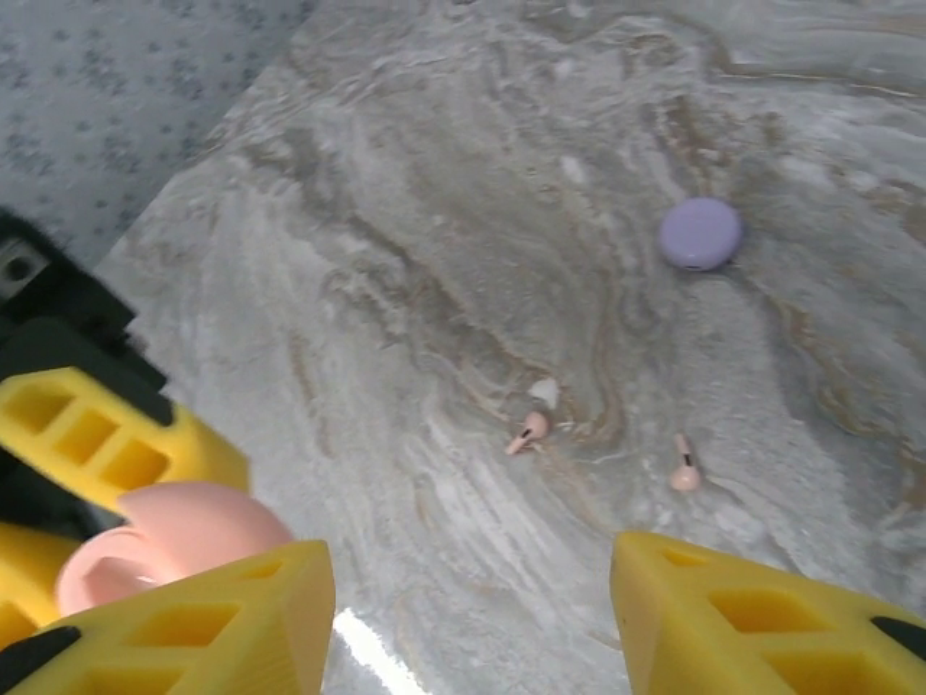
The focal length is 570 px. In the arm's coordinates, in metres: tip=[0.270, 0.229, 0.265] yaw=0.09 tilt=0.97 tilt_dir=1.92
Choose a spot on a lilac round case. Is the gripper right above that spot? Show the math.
Lilac round case: pixel (701, 233)
Spot straight below the gripper: (638, 616)
Error right in the image ~ 0.074 m
Error up in the image ~ 0.214 m
Image right, in the arm's axes = (cos(yaw), sin(yaw)) = (cos(0.09), sin(0.09)) = (0.996, 0.090)
Image up, in the arm's axes = (-sin(yaw), cos(yaw)) = (-0.090, 0.996)
Move = error right * image right + error up * image up = 0.074 * (0.996, 0.090) + 0.214 * (-0.090, 0.996) = (0.054, 0.220) m
Target = tip + move = (0.270, 0.229) + (0.054, 0.220) = (0.324, 0.449) m
Distance to move = sqrt(0.054**2 + 0.220**2) = 0.227 m
Lined up (within 0.02 m)? 0.227 >= 0.02, so no
